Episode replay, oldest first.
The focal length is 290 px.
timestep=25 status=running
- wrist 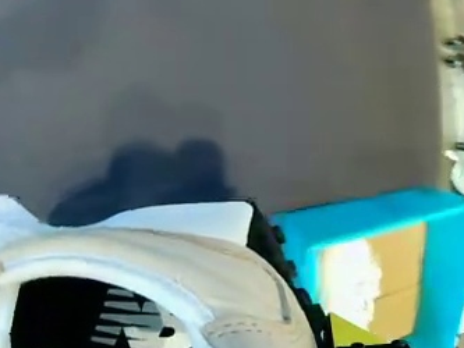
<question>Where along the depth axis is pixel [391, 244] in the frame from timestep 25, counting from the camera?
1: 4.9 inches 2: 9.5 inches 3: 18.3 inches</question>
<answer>3</answer>
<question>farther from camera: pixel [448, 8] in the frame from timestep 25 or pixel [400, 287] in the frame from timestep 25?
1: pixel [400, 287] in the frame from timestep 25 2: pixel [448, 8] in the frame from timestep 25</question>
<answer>2</answer>
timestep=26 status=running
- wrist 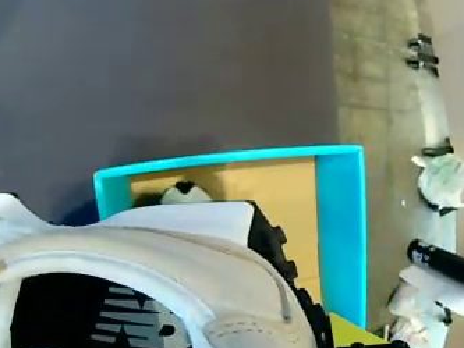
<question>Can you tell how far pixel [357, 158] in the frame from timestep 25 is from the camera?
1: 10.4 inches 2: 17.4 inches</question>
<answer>2</answer>
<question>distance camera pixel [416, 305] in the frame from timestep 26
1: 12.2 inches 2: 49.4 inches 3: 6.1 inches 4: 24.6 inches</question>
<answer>2</answer>
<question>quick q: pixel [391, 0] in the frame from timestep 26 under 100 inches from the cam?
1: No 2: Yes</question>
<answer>2</answer>
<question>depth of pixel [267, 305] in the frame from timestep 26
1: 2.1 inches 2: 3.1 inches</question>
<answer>2</answer>
